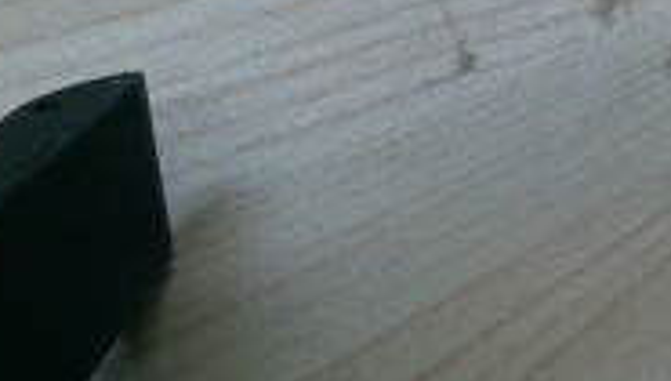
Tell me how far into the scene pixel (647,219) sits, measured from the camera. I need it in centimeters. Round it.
9

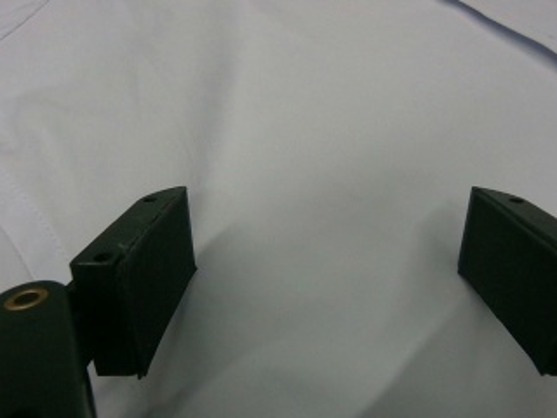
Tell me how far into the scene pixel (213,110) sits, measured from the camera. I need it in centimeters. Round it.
13

